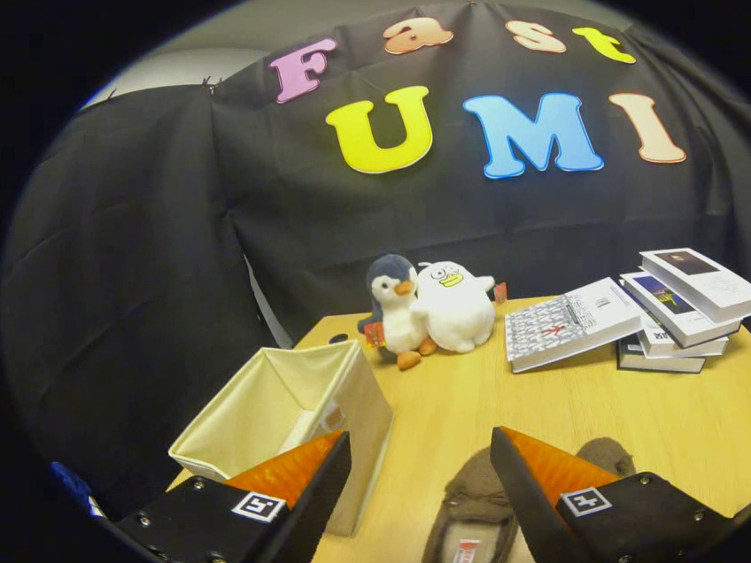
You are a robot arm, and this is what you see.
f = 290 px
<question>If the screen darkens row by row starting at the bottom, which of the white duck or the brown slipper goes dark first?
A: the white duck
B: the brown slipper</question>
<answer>B</answer>
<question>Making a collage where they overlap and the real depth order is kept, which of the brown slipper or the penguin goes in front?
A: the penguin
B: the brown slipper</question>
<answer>B</answer>
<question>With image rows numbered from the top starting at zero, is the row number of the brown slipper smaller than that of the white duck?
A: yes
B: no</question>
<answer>B</answer>
